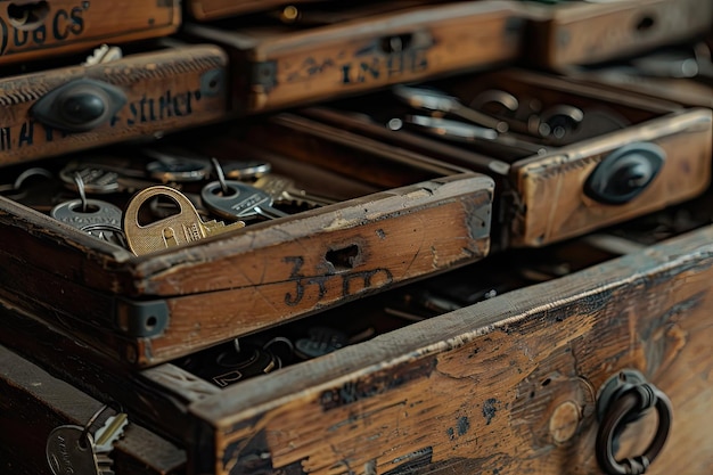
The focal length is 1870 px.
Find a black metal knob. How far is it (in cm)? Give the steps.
Location: (79, 105)
Edge pixels: (32, 114), (125, 97)
Size in the image = √((125 − 32)² + (114 − 97)²) = 95 px
Physical size ≈ 4.2 cm
Depth = focal length × physical size ÷ size in the image = 1870 × 4.2 ÷ 95 = 82.7 cm
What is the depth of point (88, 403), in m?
0.763
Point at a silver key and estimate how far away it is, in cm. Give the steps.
Location: (238, 201)
Edge pixels: (201, 193), (287, 214)
Size in the image = √((287 − 201)² + (214 − 193)²) = 89 px
Physical size ≈ 4.0 cm
Depth = focal length × physical size ÷ size in the image = 1870 × 4.0 ÷ 89 = 84.0 cm
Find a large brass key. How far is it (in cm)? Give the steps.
Location: (169, 224)
Edge pixels: (123, 222), (244, 223)
Size in the image = √((244 − 123)² + (223 − 222)²) = 121 px
Physical size ≈ 5.0 cm
Depth = focal length × physical size ÷ size in the image = 1870 × 5.0 ÷ 121 = 77.3 cm
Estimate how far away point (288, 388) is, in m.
0.714
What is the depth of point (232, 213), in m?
0.823
